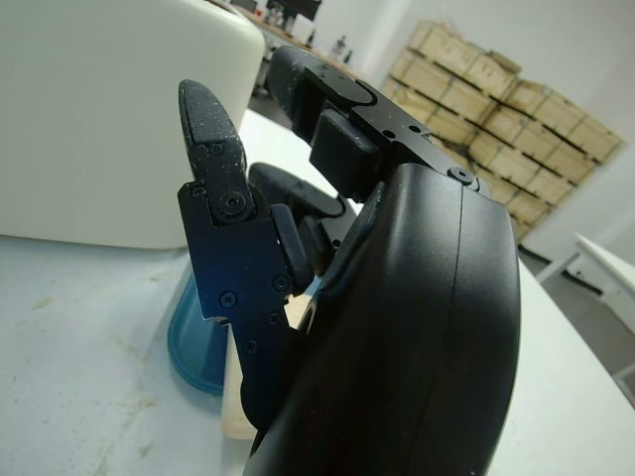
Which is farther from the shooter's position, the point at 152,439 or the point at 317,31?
the point at 317,31

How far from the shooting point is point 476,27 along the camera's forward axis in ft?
8.768

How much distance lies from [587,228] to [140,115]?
412.2 cm

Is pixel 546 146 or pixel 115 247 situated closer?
pixel 115 247

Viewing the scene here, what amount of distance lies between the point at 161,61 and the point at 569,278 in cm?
431.4

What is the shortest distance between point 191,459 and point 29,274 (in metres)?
0.152

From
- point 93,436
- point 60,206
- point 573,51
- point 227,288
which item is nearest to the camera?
point 227,288

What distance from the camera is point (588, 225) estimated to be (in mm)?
2999

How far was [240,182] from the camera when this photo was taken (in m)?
0.078

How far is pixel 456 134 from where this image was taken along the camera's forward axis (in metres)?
3.092

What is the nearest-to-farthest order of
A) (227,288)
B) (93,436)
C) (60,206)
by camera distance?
(227,288)
(93,436)
(60,206)

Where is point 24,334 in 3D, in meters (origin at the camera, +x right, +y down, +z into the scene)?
(-0.156, 0.056, 0.161)

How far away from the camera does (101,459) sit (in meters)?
0.137

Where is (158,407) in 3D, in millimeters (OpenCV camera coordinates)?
(-82, 96, 163)

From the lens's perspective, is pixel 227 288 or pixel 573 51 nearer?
pixel 227 288

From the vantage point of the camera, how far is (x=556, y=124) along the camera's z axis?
8.815ft

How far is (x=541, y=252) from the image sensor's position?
3.242m

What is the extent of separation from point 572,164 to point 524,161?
429mm

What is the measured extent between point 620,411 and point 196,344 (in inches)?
21.24

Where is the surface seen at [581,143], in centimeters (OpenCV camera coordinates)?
(254.6, -83.0, 270.7)

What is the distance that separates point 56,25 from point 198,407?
20.7 cm

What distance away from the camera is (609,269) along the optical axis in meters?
1.277

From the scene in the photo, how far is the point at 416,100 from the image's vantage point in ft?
9.821
